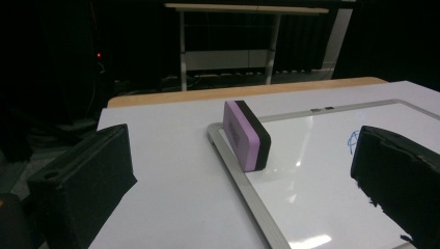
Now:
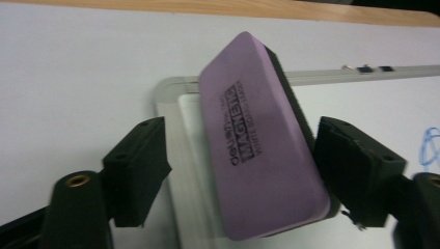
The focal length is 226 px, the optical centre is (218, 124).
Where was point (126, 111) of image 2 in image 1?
[195, 139]
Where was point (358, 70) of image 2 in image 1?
[311, 110]
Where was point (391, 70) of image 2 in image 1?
[332, 108]
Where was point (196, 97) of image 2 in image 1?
[226, 129]
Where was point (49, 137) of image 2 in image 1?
[166, 149]
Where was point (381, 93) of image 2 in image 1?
[325, 119]
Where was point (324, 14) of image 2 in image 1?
[294, 88]
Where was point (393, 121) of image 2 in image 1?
[332, 130]
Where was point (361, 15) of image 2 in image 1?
[320, 85]
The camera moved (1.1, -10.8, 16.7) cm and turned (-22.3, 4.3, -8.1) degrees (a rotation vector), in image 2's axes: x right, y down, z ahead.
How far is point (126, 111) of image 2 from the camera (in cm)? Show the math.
Same point in image 1: (195, 139)
Lens distortion: small
Without the rotation = (195, 139) rotated by (22.3, -4.3, 8.1) degrees = (180, 43)
Disparity in y = 43 - 111 = -68 px
Pixels from centre = 43 - 124 = -81 px
Depth = (focal length * move down - pixels from centre * move ahead) / disparity = (226 * (-10.8) - (-81) * 16.7) / (-68) = (-2440.8 - (-1352.7)) / (-68) = -1088.1 / (-68) = 16.0 cm
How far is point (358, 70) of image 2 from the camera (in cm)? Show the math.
Same point in image 1: (311, 110)
Lens distortion: small
Without the rotation = (311, 110) rotated by (22.3, -4.3, 8.1) degrees = (307, 30)
Disparity in x = 307 - 358 = -51 px
Pixels from centre = 307 - 218 = 89 px
Depth = (focal length * move right - pixels from centre * move ahead) / disparity = (226 * 1.1 - 89 * 16.7) / (-51) = (248.6 - 1486.3) / (-51) = -1237.7 / (-51) = 24.3 cm
